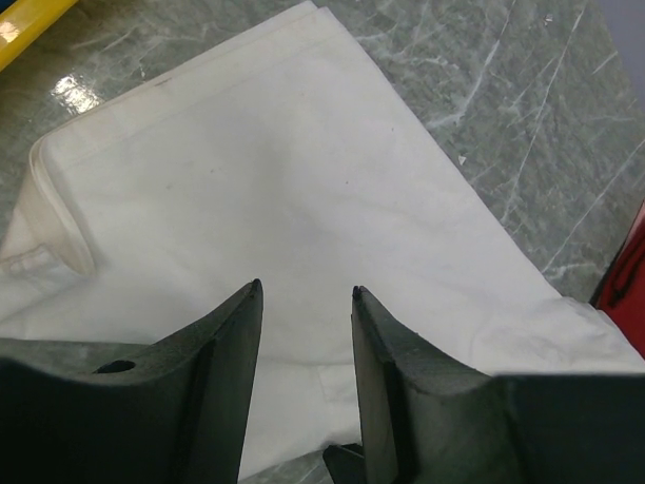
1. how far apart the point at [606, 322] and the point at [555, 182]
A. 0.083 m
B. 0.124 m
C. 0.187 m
C
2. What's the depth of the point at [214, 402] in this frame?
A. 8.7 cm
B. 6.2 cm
A
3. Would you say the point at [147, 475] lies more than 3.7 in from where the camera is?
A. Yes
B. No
B
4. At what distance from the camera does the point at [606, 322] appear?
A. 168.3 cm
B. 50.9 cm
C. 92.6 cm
B
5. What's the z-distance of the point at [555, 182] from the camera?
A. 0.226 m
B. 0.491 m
B
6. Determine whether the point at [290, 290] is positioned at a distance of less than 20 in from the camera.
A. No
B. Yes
B
